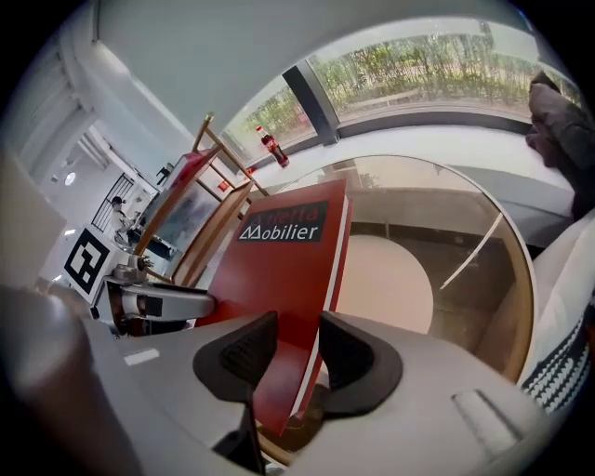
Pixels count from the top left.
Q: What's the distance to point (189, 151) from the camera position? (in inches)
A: Roughly 32.5 inches from the viewpoint.
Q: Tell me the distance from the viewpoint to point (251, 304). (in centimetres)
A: It's roughly 13.1 centimetres from the lens.
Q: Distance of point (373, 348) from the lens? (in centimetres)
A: Its depth is about 5.1 centimetres.
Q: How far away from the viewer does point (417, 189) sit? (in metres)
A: Approximately 0.262 metres.
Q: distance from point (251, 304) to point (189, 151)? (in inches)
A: Looks like 51.8 inches.
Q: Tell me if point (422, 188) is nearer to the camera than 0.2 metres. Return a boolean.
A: False
